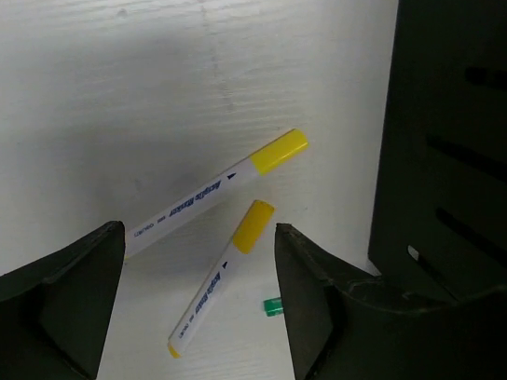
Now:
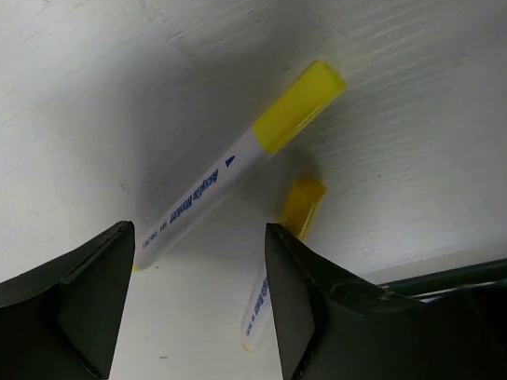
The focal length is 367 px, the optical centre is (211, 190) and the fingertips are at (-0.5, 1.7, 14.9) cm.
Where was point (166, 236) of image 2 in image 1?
[161, 228]
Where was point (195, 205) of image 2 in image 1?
[197, 203]
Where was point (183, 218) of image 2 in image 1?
[184, 212]
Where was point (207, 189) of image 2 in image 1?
[210, 193]
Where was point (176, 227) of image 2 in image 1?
[175, 220]
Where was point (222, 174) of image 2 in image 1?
[224, 184]
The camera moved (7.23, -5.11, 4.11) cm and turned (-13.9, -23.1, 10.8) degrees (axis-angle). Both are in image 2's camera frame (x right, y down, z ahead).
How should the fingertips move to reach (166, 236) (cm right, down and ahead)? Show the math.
Same point in image 1: (161, 228)
Lens distortion: small
Without the rotation = (161, 228) rotated by (13.9, 23.1, -10.8) degrees = (311, 132)
Disparity in x = 311 - 166 = 145 px
Pixels from centre = 311 - 211 = 100 px
Depth = (focal length * move right - pixels from centre * move ahead) / disparity = (367 * 7.23 - 100 * 4.11) / 145 = (2653.41 - 411) / 145 = 2242.41 / 145 = 15.5 cm
Right of the camera = (x - centre x) * depth / focal length = (166 - 211) * 15.5 / 367 = -1.9 cm
Down from the camera = (y - centre y) * depth / focal length = (236 - 190) * 15.5 / 367 = 1.9 cm
Offset = (right, down, depth) - fingertips = (-1.9, 1.9, 15.5) - (-0.5, 1.7, 14.9) = (-1.4, 0.2, 0.6) cm
Between the fingers? yes
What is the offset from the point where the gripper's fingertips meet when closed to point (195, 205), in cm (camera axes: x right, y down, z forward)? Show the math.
Same point in image 1: (197, 203)
Lens distortion: small
Without the rotation = (197, 203) rotated by (13.9, 23.1, -10.8) degrees = (346, 97)
Disparity in x = 346 - 195 = 151 px
Pixels from centre = 346 - 211 = 135 px
Depth = (focal length * move right - pixels from centre * move ahead) / disparity = (367 * 7.23 - 135 * 4.11) / 151 = (2653.41 - 554.85) / 151 = 2098.56 / 151 = 13.9 cm
Right of the camera = (x - centre x) * depth / focal length = (195 - 211) * 13.9 / 367 = -0.6 cm
Down from the camera = (y - centre y) * depth / focal length = (205 - 190) * 13.9 / 367 = 0.6 cm
Offset = (right, down, depth) - fingertips = (-0.6, 0.6, 13.9) - (-0.5, 1.7, 14.9) = (-0.1, -1.1, -1.0) cm
Between the fingers? maybe
